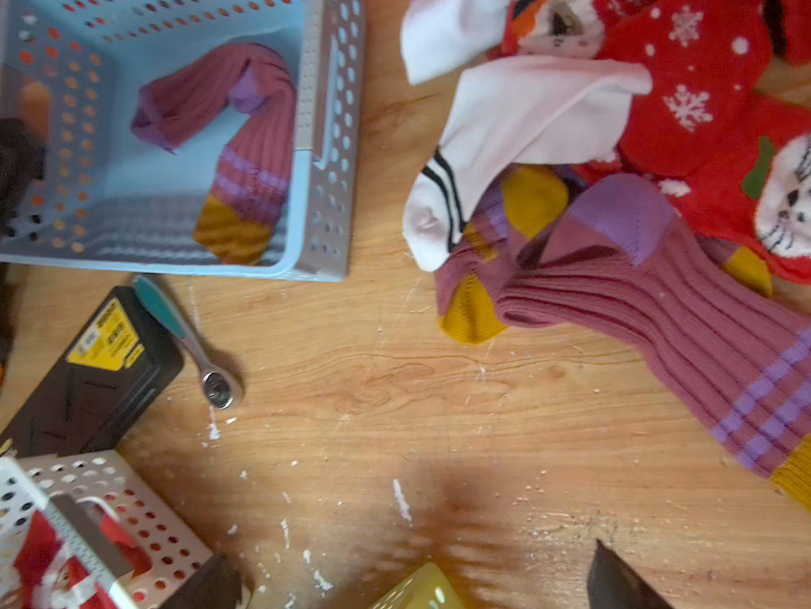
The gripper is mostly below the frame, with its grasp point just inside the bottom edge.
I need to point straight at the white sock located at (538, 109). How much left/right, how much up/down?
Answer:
Right 5.6cm / up 9.7cm.
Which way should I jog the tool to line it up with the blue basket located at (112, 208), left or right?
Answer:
Left.
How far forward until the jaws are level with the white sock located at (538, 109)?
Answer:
14.8cm.
